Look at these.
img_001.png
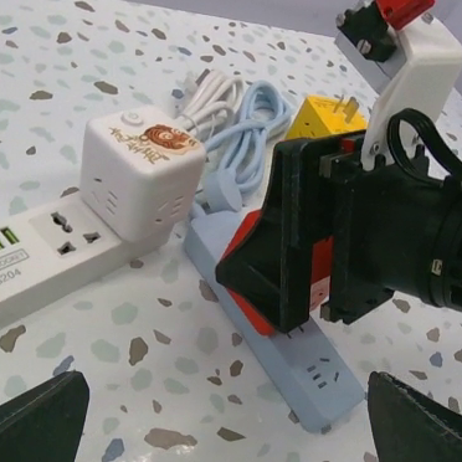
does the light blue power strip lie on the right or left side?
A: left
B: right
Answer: B
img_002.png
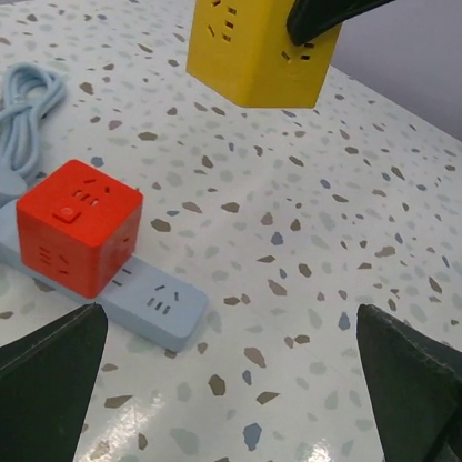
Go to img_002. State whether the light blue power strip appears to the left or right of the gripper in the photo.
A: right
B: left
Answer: B
